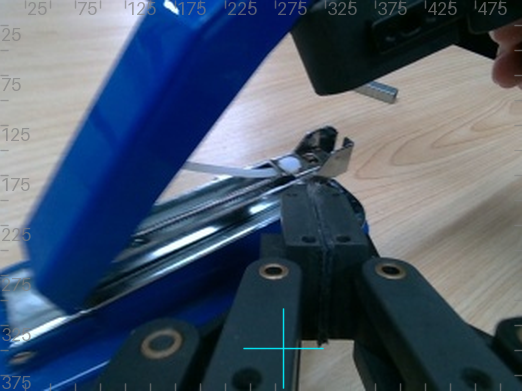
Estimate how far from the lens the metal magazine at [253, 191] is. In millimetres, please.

101

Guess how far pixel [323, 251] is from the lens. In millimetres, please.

74

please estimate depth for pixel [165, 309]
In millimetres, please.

92

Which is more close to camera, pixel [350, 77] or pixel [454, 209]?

pixel [350, 77]

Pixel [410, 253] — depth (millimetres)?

148

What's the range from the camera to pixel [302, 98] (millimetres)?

253

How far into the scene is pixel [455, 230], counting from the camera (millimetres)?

161

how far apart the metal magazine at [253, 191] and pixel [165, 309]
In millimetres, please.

39

